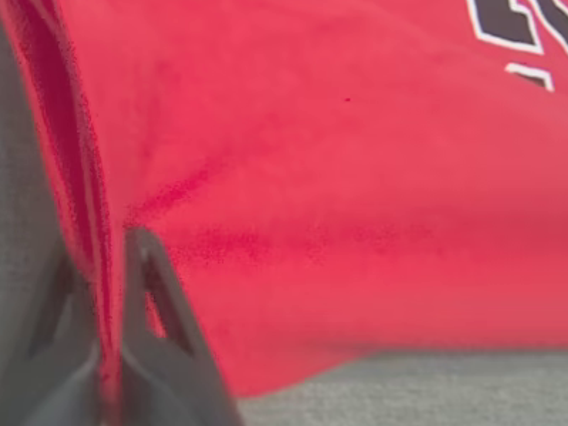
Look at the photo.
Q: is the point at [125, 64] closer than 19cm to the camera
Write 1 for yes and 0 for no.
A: 1
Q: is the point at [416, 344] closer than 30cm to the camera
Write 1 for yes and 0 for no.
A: 1
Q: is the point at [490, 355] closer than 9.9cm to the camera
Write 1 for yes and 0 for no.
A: 0
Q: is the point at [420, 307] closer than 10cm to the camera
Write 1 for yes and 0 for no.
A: 0
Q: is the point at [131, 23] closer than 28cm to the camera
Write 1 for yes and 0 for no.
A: 1
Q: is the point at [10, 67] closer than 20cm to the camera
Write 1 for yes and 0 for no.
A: 1
